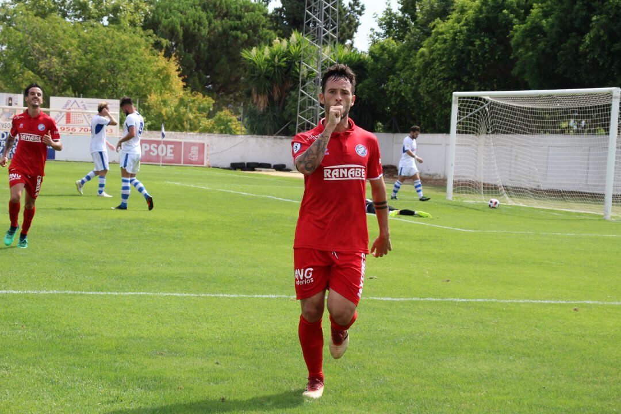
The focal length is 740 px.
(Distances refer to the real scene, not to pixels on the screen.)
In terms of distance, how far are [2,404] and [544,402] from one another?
3406mm

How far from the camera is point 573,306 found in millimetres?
8039

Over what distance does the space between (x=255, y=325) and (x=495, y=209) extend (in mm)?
16434

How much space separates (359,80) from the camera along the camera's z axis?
49.8 metres

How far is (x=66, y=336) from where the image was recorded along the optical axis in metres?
5.98

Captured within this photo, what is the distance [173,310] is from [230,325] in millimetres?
768

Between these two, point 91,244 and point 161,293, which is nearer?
point 161,293

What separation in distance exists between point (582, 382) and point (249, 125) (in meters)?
49.2

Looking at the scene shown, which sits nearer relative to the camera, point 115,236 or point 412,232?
point 115,236

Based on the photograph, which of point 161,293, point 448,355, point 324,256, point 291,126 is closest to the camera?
point 324,256

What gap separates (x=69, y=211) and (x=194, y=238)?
4298 millimetres

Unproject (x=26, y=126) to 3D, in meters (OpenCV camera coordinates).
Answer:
(-4.01, -1.14, 10.46)

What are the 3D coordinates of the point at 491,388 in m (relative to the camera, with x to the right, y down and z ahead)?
(1.26, 1.26, 5.13)

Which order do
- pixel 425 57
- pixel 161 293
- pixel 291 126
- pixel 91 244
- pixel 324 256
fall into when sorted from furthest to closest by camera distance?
pixel 291 126 → pixel 425 57 → pixel 91 244 → pixel 161 293 → pixel 324 256

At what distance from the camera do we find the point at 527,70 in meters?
32.9

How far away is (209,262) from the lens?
1005 centimetres

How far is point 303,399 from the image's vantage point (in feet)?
15.7

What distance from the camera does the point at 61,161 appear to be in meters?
40.0

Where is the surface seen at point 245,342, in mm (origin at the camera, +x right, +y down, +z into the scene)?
(-535, 1115, 6066)

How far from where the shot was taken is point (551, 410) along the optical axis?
186 inches

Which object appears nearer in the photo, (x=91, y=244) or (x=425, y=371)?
(x=425, y=371)

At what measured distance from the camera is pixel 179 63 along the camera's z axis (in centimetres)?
6950

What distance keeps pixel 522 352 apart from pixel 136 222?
369 inches
